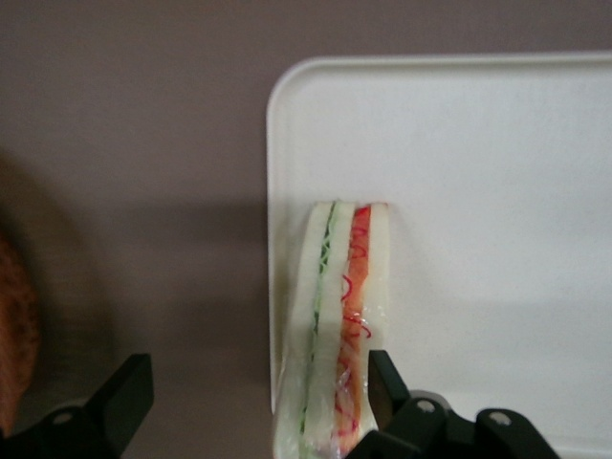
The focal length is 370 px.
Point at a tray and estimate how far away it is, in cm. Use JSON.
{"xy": [485, 150], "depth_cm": 22.9}
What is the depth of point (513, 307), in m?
0.246
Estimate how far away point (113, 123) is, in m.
0.255
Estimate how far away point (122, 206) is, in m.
0.266
